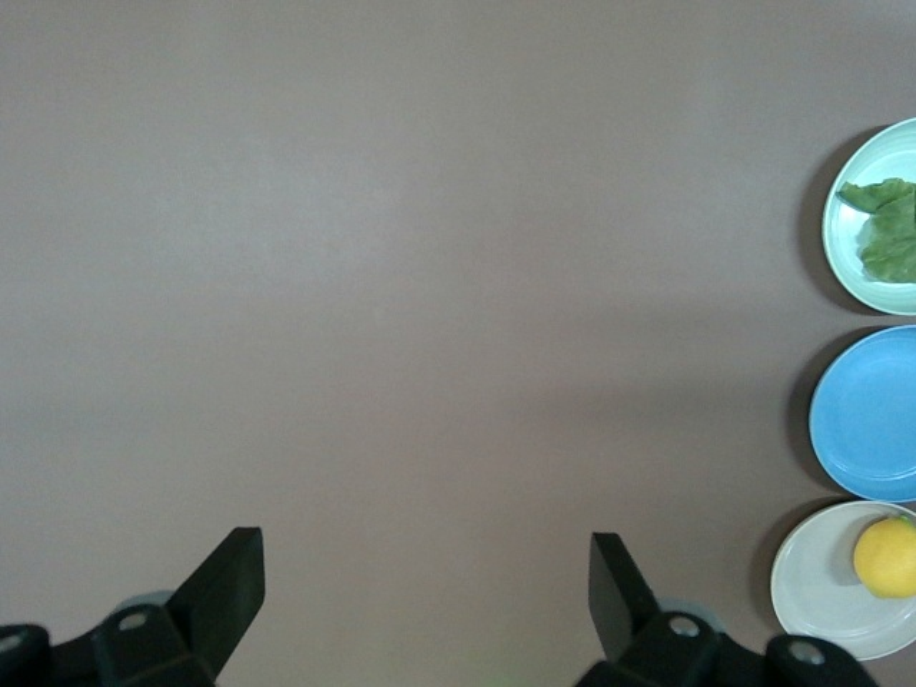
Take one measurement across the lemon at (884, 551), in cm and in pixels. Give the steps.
True span ≈ 8.2 cm
Endpoints: (884, 520), (884, 597)
Span in the image = 597 - 520 = 77 px
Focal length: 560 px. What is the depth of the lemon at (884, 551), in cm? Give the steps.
Depth = focal length × true span / span in the image = 560 × 8.2 / 77 = 59.6 cm
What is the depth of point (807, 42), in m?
0.557
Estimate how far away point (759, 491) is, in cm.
63.3
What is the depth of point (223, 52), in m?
0.570
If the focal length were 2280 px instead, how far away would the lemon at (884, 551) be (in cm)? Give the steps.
Depth = focal length × true span / span in the image = 2280 × 8.2 / 77 = 242.8 cm
